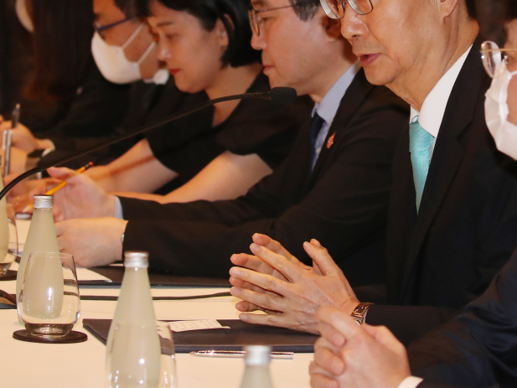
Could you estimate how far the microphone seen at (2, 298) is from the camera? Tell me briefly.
That's 1.55 metres.
